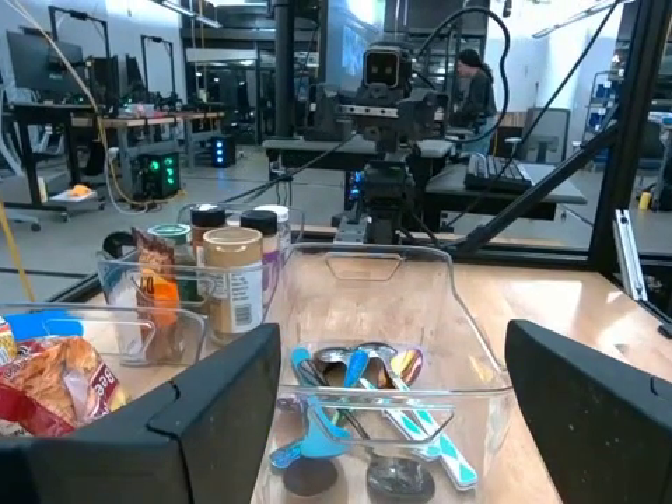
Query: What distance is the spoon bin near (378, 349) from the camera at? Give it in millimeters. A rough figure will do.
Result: Approximately 436 millimetres.
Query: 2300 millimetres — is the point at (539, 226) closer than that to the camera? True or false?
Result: true
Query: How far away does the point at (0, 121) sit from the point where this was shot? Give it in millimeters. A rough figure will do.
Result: Close to 3361 millimetres.
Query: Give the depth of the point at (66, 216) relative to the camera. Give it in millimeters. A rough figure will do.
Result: That's 3843 millimetres.
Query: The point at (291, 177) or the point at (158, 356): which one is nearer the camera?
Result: Going with the point at (158, 356).
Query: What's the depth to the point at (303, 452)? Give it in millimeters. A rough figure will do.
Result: Roughly 292 millimetres.
